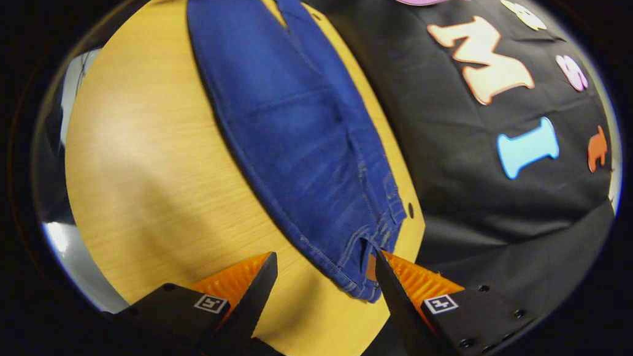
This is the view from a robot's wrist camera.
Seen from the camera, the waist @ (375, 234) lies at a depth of 0.31m.
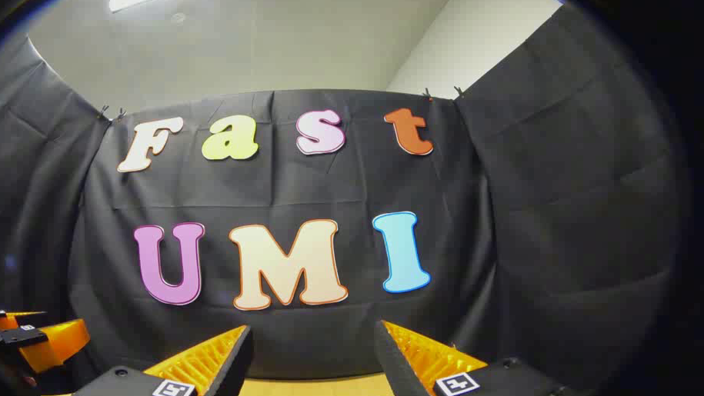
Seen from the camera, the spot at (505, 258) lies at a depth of 0.82m.
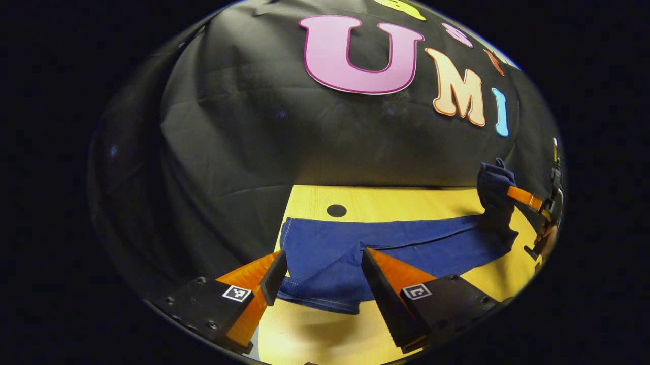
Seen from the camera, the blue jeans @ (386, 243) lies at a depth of 0.32m.
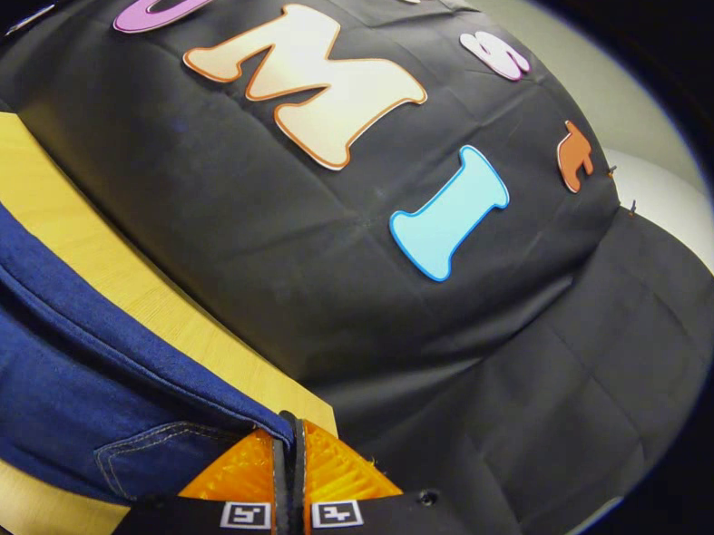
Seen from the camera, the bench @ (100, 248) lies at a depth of 0.30m.
